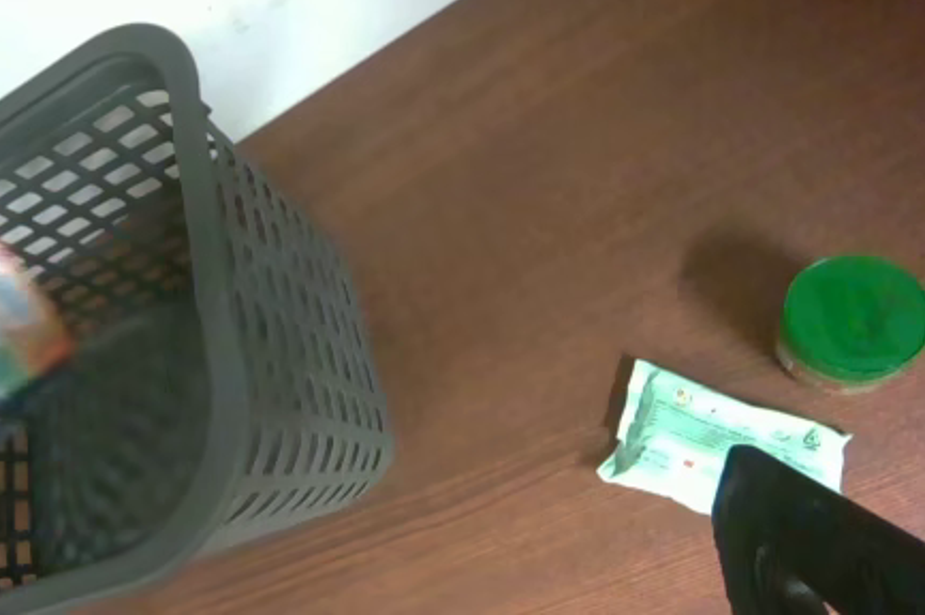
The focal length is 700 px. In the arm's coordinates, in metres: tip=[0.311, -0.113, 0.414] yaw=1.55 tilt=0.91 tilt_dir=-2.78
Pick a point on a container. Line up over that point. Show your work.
Container: at (855, 308)
Spot straight below the gripper: (644, 508)
Error right in the picture ~ 0.128 m
Error up in the picture ~ 0.099 m
Picture right, in the arm's axes = (cos(yaw), sin(yaw)) = (cos(1.55), sin(1.55)) = (0.021, 1.000)
Picture up, in the arm's axes = (-sin(yaw), cos(yaw)) = (-1.000, 0.021)
Move = error right * picture right + error up * picture up = 0.128 * (0.021, 1.000) + 0.099 * (-1.000, 0.021) = (-0.096, 0.130) m
Target = tip + move = (0.311, -0.113) + (-0.096, 0.130) = (0.215, 0.017) m
Distance to move = sqrt((-0.096)**2 + 0.130**2) = 0.162 m
Lined up before the move (within 0.02 m)? 0.162 >= 0.02, so no
